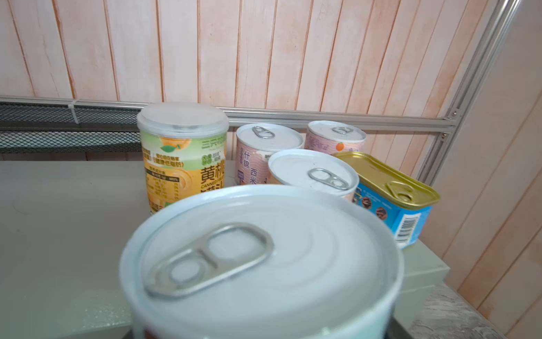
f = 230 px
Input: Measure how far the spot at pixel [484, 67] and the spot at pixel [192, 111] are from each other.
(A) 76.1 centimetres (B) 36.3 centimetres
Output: (A)
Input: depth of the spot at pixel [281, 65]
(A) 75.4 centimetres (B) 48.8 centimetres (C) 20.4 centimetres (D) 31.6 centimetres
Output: (B)
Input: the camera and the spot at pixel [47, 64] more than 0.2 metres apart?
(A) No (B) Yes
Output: (B)
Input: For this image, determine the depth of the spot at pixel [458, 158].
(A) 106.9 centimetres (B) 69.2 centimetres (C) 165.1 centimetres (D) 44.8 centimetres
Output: (B)
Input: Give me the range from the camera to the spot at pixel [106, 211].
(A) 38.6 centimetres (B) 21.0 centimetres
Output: (B)
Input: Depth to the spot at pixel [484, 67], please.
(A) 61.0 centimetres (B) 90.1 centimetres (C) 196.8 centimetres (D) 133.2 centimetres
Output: (A)
